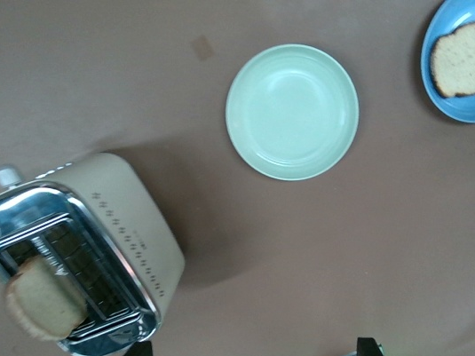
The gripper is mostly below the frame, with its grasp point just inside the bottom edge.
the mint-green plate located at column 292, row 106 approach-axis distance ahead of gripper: 15.0 in
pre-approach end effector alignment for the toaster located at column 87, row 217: 8.4 in to the left and 1.6 in up
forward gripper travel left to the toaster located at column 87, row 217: 9.4 in
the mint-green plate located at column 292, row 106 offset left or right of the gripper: 1.2 in to the right
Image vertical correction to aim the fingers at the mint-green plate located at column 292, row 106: up
